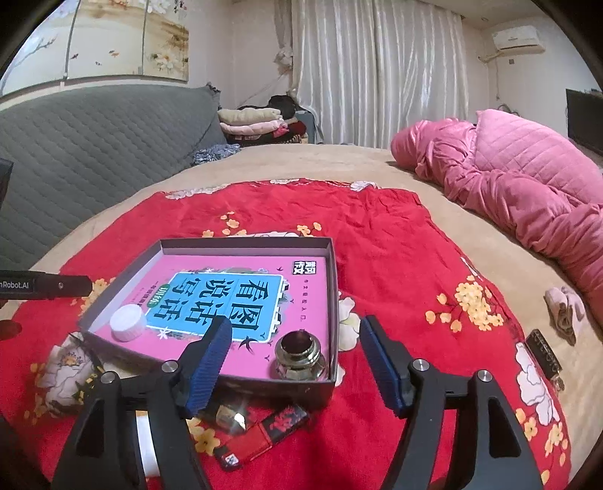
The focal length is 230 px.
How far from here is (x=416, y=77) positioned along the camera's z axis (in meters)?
1.831

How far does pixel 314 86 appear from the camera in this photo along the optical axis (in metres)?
2.111

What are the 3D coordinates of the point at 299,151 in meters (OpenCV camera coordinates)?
(0.012, -0.642, 1.291)

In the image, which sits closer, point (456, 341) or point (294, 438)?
point (294, 438)

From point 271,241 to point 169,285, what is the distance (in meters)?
0.167

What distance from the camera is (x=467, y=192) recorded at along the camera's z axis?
1.745 feet

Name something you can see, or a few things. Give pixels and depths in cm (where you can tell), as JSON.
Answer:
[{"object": "metal fitting", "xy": [299, 353], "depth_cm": 16.6}, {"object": "shallow grey box", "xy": [334, 287], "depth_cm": 25.4}, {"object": "pink book", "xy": [302, 298], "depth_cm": 27.2}, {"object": "red-and-black lighter", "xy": [264, 434], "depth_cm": 13.7}, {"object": "pink quilted jacket", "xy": [528, 189]}, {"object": "black case", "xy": [545, 354]}]

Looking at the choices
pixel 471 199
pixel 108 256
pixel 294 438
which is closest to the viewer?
pixel 294 438

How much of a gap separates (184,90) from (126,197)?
0.962m

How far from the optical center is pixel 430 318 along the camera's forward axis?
0.232 m

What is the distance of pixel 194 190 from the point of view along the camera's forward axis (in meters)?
0.672

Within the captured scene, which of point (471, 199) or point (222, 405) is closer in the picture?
point (222, 405)

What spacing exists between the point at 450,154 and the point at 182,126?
141.0 centimetres

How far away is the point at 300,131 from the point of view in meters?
2.101

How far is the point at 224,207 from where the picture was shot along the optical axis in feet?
1.678

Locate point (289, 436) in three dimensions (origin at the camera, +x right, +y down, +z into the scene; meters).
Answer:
(-0.006, 0.138, 0.142)

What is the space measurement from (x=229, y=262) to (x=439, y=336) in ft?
0.991

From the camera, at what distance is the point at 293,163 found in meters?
1.006
